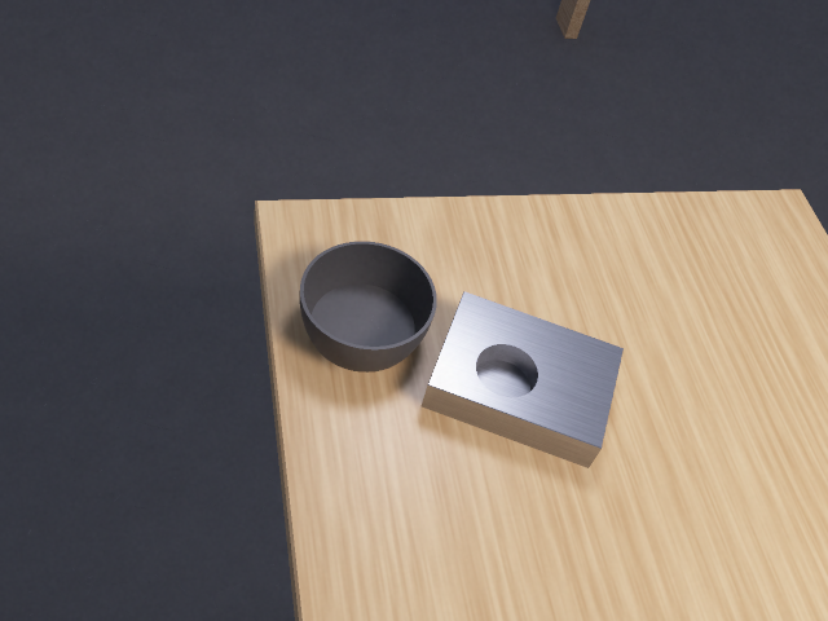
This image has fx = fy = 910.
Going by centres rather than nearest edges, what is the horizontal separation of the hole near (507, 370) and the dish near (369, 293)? around 11.0 cm
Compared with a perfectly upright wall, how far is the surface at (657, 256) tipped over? around 90°
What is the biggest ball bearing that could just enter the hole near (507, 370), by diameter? around 4.5 cm
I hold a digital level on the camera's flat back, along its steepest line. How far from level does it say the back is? around 38°
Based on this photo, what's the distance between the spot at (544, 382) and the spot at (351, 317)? around 15.0 cm
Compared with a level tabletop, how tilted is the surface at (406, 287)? around 75°
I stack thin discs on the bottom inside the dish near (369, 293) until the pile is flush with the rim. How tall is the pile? around 3.8 cm
